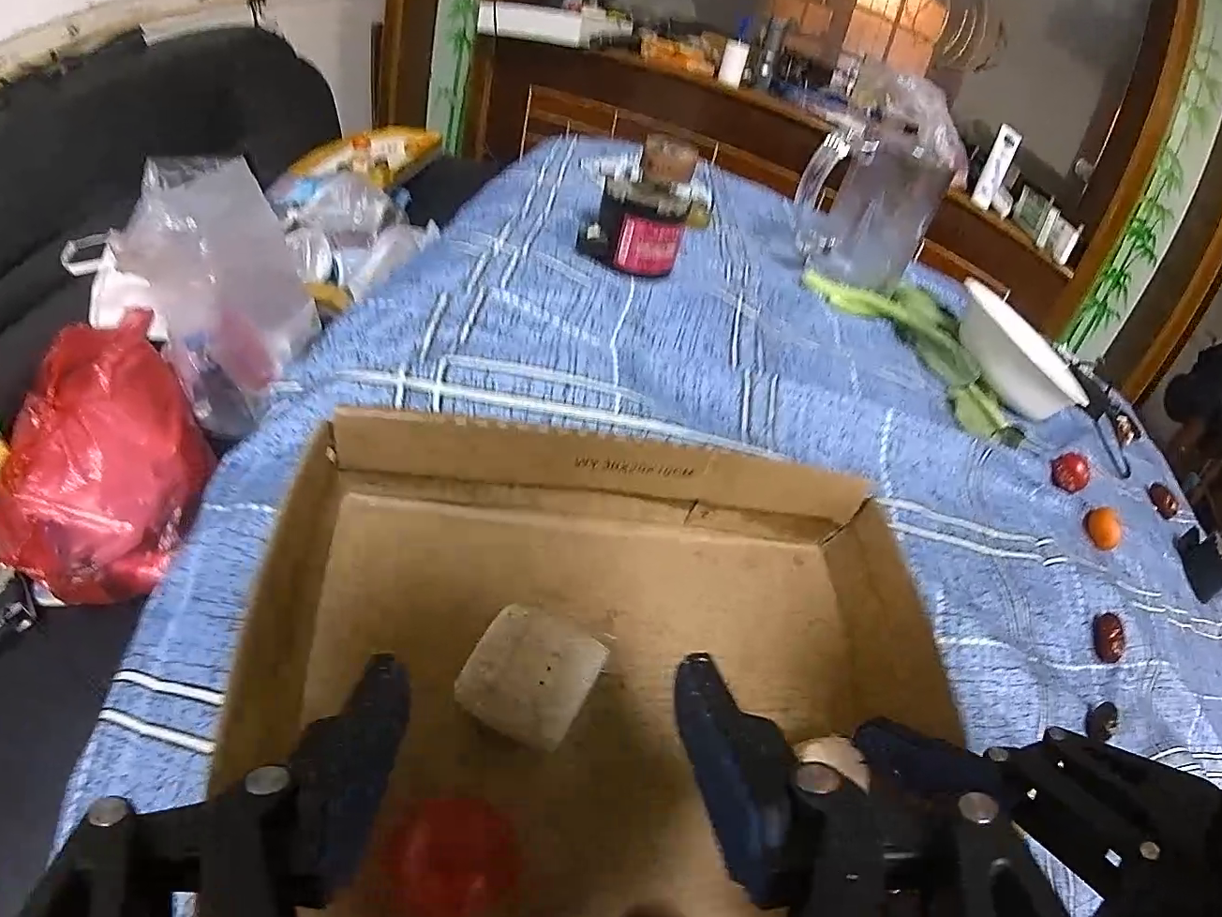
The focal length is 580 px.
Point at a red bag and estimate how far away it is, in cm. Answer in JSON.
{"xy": [94, 498], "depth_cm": 39.0}
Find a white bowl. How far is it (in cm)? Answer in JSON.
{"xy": [1020, 363], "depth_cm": 31.4}
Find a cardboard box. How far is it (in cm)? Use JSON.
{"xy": [411, 523], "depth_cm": 19.0}
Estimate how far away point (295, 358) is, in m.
0.601
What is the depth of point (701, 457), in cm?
18.7
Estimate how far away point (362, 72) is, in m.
1.086
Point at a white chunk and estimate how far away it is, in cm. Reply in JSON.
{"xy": [526, 680], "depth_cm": 13.5}
